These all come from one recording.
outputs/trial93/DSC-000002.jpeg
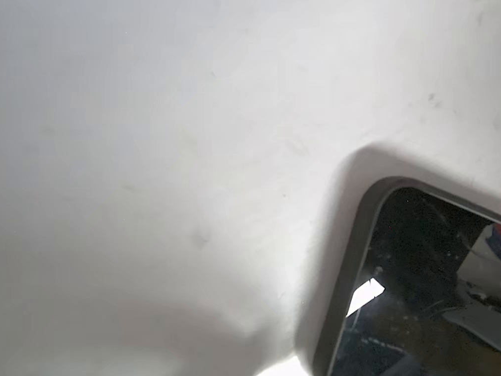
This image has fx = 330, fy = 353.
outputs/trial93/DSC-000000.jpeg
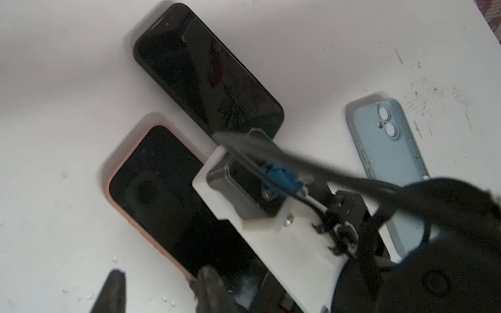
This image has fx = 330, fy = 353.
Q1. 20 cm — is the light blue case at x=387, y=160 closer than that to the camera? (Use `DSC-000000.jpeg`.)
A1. No

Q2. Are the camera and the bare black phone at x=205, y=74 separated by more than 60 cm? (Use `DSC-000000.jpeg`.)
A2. No

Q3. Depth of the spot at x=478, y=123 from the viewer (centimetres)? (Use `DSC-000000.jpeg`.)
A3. 51.9

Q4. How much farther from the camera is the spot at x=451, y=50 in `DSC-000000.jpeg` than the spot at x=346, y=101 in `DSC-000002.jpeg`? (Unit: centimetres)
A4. 42.4

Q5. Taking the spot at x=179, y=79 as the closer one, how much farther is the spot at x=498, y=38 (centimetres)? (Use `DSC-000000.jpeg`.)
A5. 36.6

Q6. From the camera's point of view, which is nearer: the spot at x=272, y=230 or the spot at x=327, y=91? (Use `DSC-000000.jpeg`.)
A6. spot at x=272, y=230

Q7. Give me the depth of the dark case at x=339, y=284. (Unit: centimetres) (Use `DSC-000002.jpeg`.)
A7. 10.3

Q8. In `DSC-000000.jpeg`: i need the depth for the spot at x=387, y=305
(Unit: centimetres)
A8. 12.7

